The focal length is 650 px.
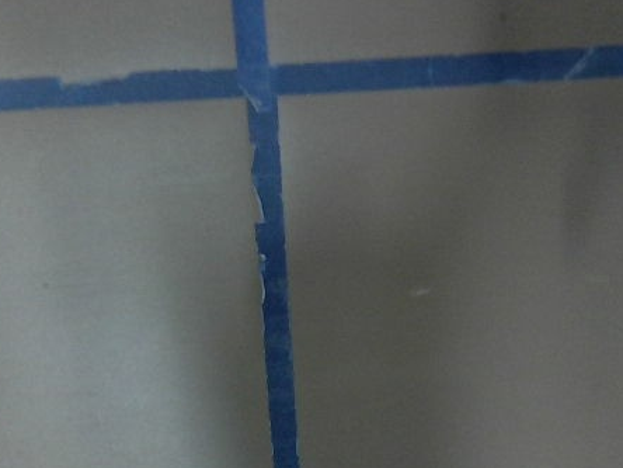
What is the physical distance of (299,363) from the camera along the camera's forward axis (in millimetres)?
208

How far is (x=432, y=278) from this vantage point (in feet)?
0.665

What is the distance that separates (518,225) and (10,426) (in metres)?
0.176

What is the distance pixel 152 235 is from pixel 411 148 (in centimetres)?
8.3

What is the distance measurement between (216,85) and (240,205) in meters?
0.036

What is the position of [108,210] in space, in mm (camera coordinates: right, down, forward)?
(-62, -7, 199)

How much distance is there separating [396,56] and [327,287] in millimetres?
72

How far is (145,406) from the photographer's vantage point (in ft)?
0.691

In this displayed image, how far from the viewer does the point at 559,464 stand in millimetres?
214

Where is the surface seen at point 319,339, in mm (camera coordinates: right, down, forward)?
(2, 34, 206)

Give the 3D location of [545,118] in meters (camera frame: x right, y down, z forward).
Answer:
(0.069, -0.034, 0.193)

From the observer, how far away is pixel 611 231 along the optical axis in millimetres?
200

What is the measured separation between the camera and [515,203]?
0.198 m

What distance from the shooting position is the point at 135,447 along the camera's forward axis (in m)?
0.213

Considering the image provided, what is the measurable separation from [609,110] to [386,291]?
8.5cm

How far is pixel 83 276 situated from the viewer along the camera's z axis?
0.203 metres

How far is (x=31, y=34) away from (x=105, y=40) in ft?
0.069

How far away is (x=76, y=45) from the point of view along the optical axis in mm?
191
